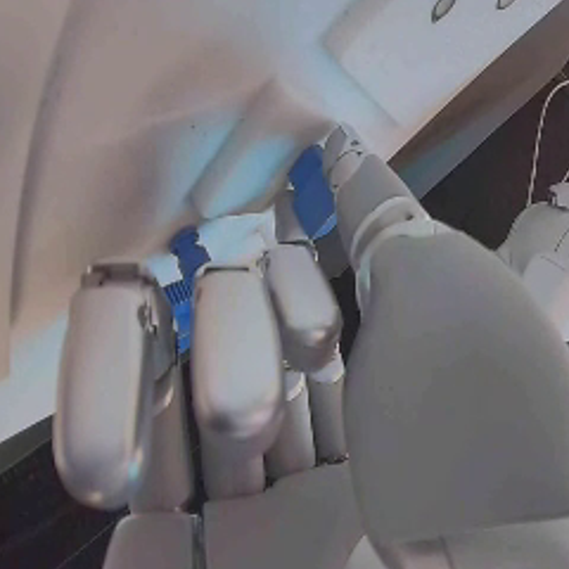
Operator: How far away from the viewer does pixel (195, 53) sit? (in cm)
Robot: 7.2 centimetres
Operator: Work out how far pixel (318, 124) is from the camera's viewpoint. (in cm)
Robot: 13.1 centimetres
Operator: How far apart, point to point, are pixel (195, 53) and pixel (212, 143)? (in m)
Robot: 0.036 metres
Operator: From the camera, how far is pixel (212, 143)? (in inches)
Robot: 4.2 inches
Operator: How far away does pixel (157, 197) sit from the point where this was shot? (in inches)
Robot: 4.4 inches
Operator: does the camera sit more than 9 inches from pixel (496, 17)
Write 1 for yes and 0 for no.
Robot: 0
